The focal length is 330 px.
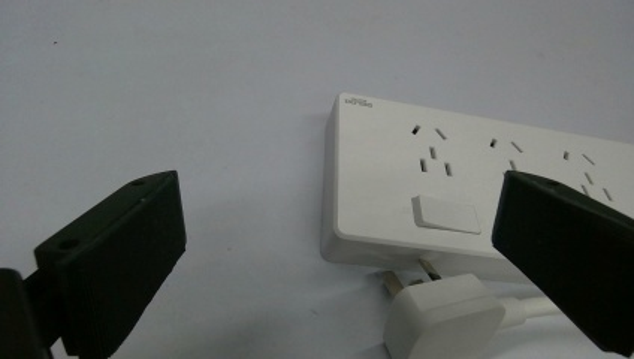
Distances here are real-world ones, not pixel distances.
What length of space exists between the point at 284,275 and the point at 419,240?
60 mm

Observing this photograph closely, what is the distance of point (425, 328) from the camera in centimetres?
10.5

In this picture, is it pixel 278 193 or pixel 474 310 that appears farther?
pixel 278 193

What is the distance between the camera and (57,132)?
0.538ft

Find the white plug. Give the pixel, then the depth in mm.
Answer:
(440,317), 106 mm

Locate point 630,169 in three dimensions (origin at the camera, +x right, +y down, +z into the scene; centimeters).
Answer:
(17.6, -0.6, 18.2)

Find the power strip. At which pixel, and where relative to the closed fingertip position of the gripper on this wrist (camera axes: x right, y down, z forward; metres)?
[479,195], offset (0.066, 0.005, 0.041)

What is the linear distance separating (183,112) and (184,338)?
0.119 metres

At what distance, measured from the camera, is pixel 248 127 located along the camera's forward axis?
0.610ft

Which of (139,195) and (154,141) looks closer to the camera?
(139,195)

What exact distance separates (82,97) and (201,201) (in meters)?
0.096

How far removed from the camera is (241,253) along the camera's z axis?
14.5 centimetres

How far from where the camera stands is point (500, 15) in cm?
31.6

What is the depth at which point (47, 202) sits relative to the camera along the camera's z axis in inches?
5.63

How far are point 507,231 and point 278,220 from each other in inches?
3.87

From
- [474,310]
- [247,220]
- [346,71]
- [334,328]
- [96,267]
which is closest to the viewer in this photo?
[96,267]

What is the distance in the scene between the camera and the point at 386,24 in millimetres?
274

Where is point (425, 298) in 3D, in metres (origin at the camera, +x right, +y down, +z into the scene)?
(0.037, 0.041, 0.112)

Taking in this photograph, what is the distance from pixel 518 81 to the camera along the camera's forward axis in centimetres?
25.6
